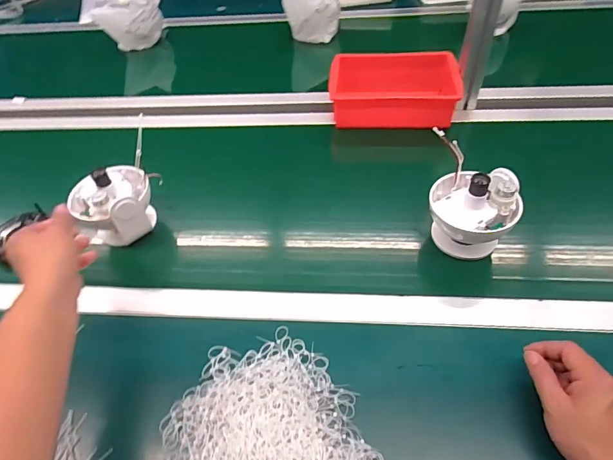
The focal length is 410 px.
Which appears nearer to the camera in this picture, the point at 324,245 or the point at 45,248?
the point at 45,248

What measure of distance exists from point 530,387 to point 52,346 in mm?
485

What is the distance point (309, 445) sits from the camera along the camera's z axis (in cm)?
41.1

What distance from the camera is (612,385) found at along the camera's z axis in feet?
1.25

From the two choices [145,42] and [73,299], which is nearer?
[73,299]

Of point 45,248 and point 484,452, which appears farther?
point 45,248

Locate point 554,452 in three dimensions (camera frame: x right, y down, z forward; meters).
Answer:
(0.239, 0.214, 0.394)

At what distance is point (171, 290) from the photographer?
715 mm

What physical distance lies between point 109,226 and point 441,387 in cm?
49.3

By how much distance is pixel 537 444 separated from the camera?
15.70 inches

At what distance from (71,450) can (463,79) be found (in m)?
0.81

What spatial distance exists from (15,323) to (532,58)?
162.1cm

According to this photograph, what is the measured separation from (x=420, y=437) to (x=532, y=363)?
0.14 meters

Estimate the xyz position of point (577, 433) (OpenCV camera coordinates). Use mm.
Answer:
(247, 186, 372)

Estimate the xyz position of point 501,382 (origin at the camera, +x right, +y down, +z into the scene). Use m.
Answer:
(0.212, 0.166, 0.444)

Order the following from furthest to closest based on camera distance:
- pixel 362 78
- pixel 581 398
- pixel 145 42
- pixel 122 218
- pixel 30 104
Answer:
1. pixel 145 42
2. pixel 30 104
3. pixel 362 78
4. pixel 122 218
5. pixel 581 398

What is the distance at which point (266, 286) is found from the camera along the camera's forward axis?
29.51 inches

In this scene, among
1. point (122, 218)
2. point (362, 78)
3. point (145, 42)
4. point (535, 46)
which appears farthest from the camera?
point (535, 46)

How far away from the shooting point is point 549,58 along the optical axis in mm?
1392

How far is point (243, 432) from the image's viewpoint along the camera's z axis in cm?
41.5

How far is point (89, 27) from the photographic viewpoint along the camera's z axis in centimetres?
117.3

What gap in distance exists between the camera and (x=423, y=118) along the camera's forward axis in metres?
0.78

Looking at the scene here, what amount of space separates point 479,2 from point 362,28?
2.064 ft
